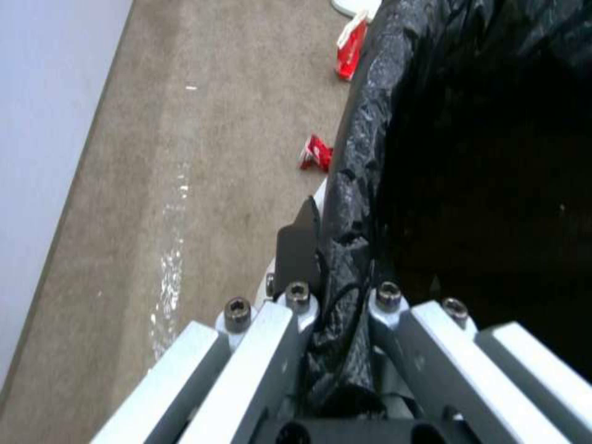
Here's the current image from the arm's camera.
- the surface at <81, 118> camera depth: 24 inches
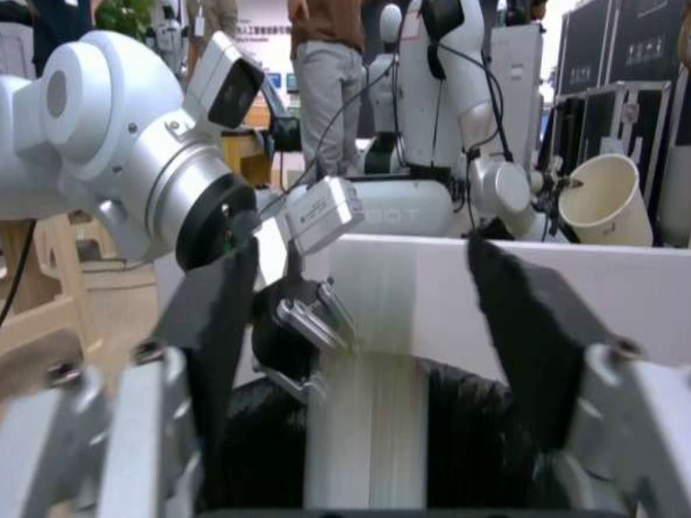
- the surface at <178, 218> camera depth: 11 inches
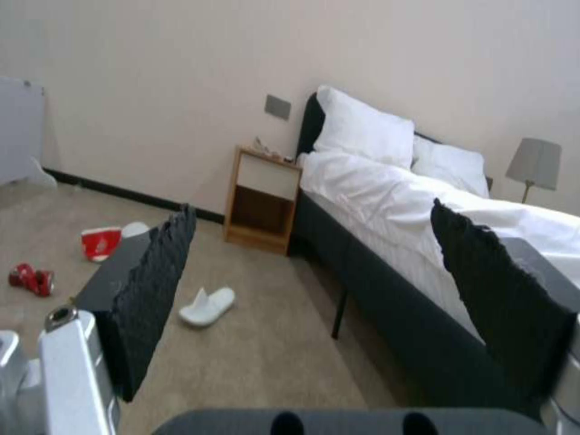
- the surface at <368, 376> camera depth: 42 inches
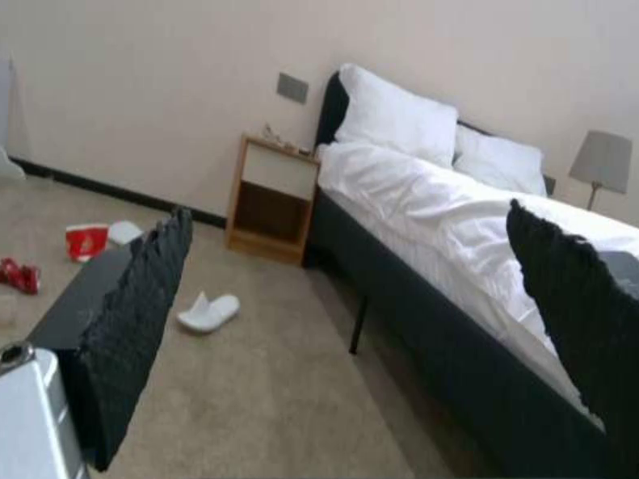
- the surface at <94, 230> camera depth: 55 inches
